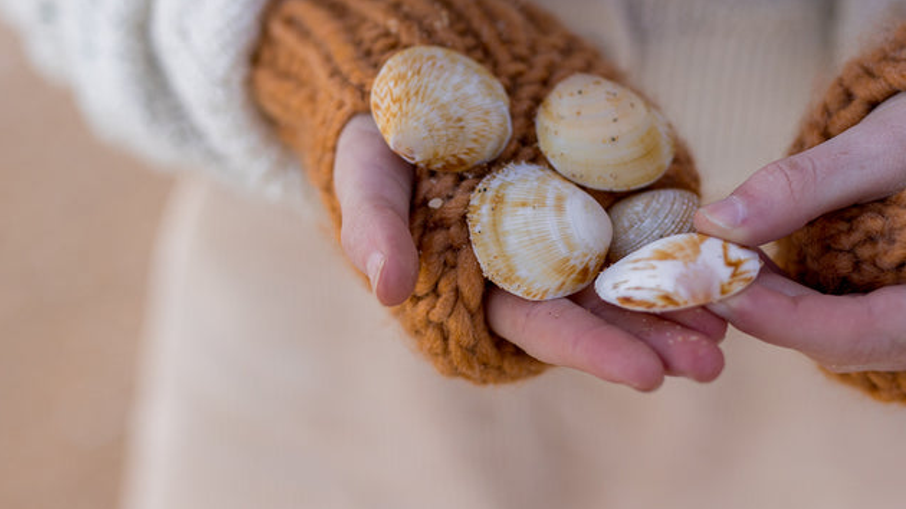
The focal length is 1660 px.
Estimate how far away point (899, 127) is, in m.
0.415
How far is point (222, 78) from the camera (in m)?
0.499
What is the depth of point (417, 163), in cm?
42.7
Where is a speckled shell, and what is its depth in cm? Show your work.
Location: (679, 273)
Edge pixels: (593, 286), (760, 260)
Apparent size = sqrt((760 - 593)^2 + (286 - 260)^2) = 169 px
True size ≈ 4.0 cm
Depth = focal length * true size / apparent size = 1660 * 4.0 / 169 = 39.3 cm
